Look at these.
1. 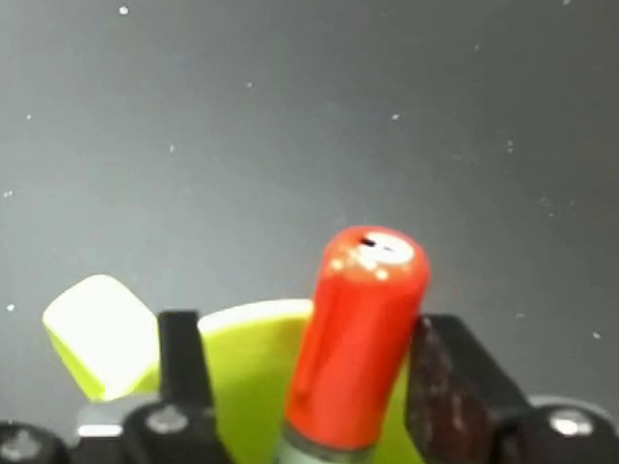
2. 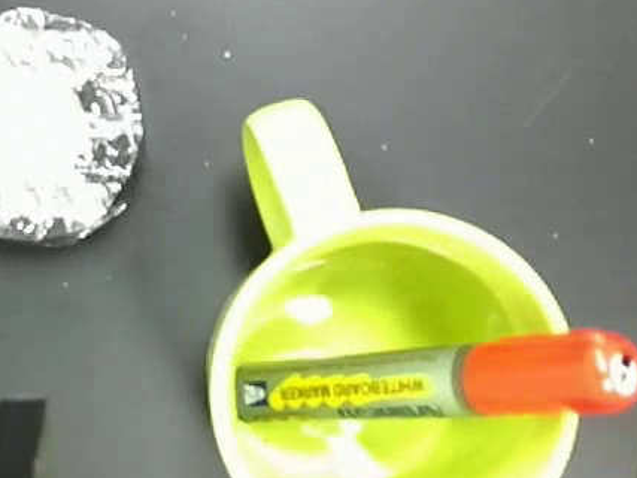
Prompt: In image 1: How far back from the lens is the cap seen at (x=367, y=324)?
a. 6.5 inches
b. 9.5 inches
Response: a

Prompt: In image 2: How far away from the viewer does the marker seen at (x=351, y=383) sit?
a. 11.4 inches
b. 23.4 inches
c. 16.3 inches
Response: a

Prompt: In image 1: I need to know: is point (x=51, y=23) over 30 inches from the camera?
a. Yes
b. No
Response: b

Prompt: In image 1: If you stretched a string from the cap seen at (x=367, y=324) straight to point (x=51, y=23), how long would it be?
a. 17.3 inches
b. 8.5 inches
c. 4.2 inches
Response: b

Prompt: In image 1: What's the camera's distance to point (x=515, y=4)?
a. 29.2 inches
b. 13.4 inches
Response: b

